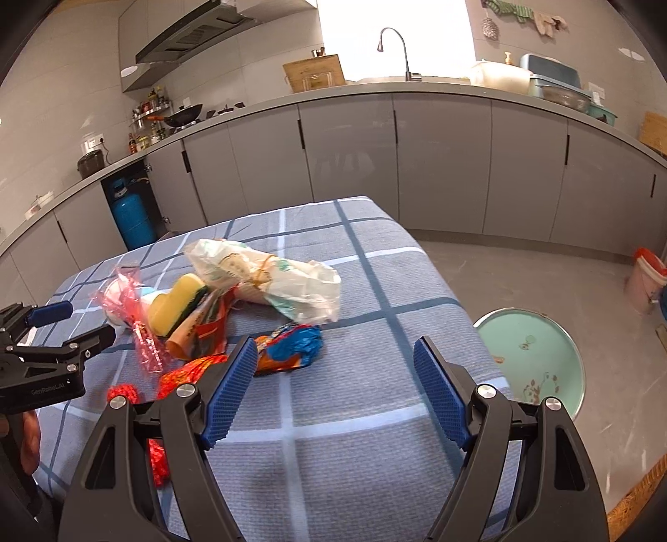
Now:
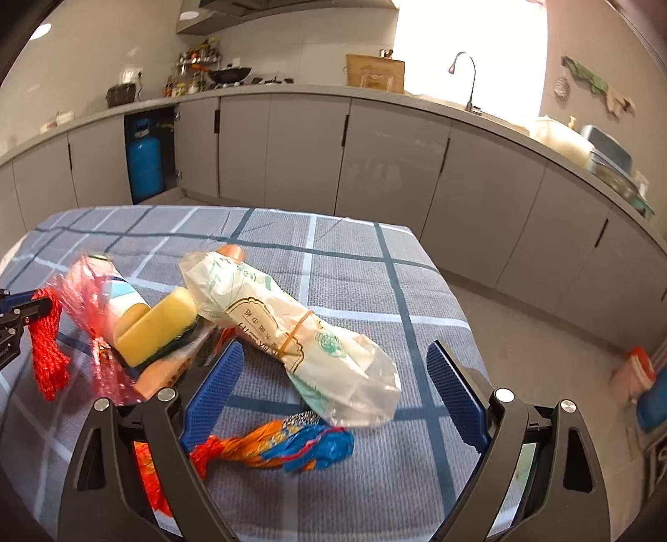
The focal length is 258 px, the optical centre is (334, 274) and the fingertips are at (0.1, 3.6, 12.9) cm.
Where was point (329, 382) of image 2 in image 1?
[288, 288]
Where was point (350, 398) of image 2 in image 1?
[305, 296]
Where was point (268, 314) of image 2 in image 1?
[244, 260]
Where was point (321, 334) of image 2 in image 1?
[277, 261]
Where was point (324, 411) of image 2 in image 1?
[292, 313]
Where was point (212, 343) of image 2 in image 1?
[219, 302]
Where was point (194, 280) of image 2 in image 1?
[195, 255]
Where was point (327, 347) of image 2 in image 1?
[282, 267]
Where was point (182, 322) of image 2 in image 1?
[194, 288]
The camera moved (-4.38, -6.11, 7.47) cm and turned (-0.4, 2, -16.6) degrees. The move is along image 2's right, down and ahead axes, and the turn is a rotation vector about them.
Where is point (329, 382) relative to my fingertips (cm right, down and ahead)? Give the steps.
Same point in image 1: (288, 288)
Lens distortion: small
With the camera's turn undone = (288, 288) rotated by (0.4, -2, 16.6) degrees = (277, 271)
Shift in y = 271 - 382 = -111 px
Pixels from centre = 271 - 274 = -3 px
Depth = (focal length * move down - pixels from centre * move ahead) / shift = (258 * (-6.11) - (-3) * 7.47) / (-111) = (-1576.38 - (-22.41)) / (-111) = -1553.97 / (-111) = 14.0 cm
Right of the camera ≈ -0.2 cm
Down from the camera ≈ 6.3 cm
From the fingertips = (right, down, depth) - fingertips = (-0.2, 6.3, 14.0) - (0.1, 3.6, 12.9) = (-0.3, 2.7, 1.1) cm
Would the fingertips close on that exact spot? no
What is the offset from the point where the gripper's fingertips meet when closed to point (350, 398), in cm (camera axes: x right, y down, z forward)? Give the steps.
Same point in image 1: (305, 296)
Lens distortion: too large to triangulate
Depth ≈ 13.4 cm
Right of the camera ≈ 0.9 cm
Down from the camera ≈ 7.1 cm
From the fingertips = (right, down, depth) - fingertips = (0.9, 7.1, 13.4) - (0.1, 3.6, 12.9) = (0.8, 3.5, 0.5) cm
Would the fingertips close on that exact spot? no
